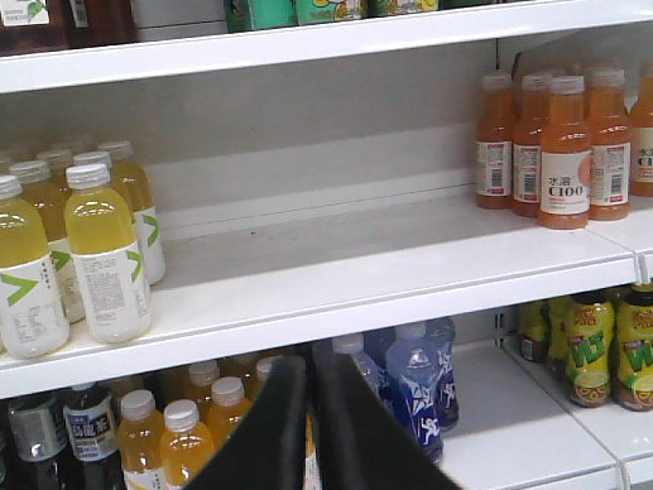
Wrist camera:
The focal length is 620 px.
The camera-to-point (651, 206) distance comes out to 0.906 meters.
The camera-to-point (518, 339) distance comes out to 1.100 meters.
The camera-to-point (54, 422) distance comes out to 0.795 meters.
